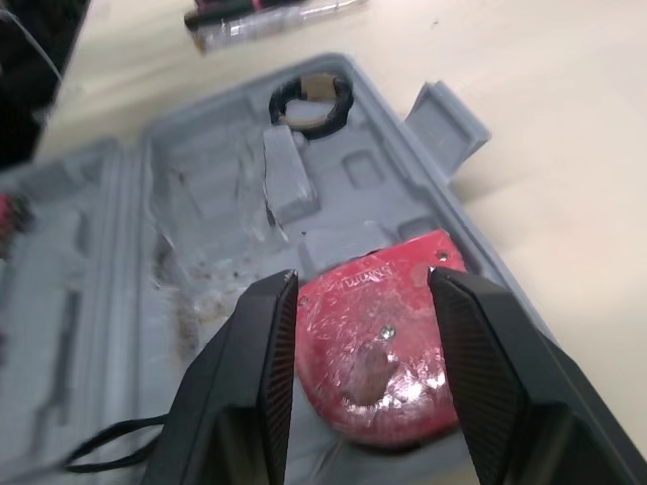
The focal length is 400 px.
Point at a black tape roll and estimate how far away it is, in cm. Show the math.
Pixel: (317, 86)
Endpoints: (269, 106), (351, 106)
Span in pixels = 351 - 269 = 82 px
Actual span ~ 4.6 cm
Depth = focal length * actual span / span in pixels = 400 * 4.6 / 82 = 22.4 cm
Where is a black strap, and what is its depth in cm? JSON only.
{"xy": [122, 428], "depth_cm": 12.0}
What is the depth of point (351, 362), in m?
0.118
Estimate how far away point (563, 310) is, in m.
0.135
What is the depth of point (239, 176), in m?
0.204
